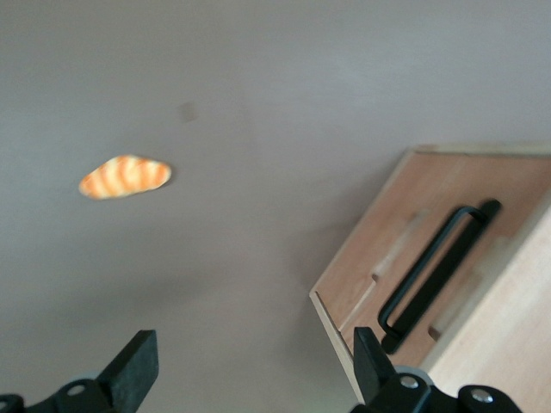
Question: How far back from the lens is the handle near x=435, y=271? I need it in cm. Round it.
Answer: 37 cm.

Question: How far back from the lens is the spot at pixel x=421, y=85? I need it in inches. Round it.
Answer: 23 in.

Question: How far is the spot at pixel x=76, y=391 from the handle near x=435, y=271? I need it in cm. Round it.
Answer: 36 cm.

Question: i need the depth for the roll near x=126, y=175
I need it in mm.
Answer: 533 mm.

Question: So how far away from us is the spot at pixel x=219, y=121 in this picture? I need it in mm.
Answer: 554 mm.

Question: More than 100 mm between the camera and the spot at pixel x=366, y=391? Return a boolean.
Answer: True

